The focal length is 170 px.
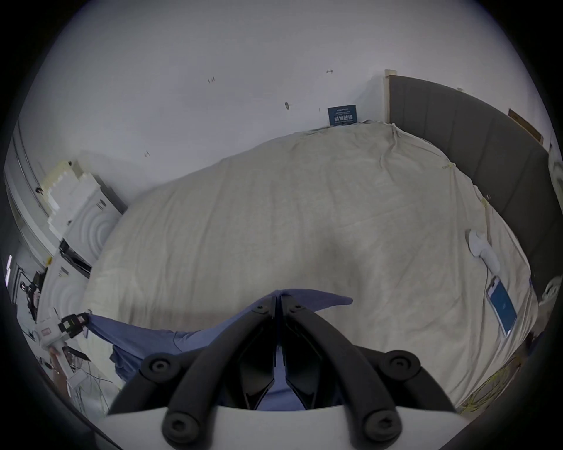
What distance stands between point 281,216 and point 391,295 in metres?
0.323

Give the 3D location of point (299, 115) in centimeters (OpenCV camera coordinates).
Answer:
(9.9, -61.4, 79.8)

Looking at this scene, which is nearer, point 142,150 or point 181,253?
point 181,253

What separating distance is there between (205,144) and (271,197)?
69.3 centimetres

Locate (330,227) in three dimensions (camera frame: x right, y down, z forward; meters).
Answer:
(0.114, 0.005, 0.379)

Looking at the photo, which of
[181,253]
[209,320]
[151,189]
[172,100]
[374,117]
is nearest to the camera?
[209,320]

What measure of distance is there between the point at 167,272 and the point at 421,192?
0.781m

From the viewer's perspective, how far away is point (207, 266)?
0.401 m

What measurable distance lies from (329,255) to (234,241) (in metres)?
0.245

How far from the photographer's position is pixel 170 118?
70.5 centimetres

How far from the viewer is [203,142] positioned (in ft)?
2.816

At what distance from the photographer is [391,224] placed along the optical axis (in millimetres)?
335

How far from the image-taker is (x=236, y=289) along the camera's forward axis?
343 mm

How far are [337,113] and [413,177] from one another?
2.091 ft

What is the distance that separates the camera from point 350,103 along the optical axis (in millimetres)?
732

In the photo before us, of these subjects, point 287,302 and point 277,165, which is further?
point 277,165

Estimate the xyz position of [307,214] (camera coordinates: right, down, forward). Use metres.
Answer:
(0.066, -0.029, 0.426)

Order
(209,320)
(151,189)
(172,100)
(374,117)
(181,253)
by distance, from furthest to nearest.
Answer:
(151,189) > (374,117) > (172,100) > (181,253) > (209,320)

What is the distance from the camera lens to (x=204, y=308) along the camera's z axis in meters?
0.326

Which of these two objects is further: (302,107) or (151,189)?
(151,189)

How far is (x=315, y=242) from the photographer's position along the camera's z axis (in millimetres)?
366

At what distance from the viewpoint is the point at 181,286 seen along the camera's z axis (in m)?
0.379

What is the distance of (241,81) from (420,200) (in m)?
0.932
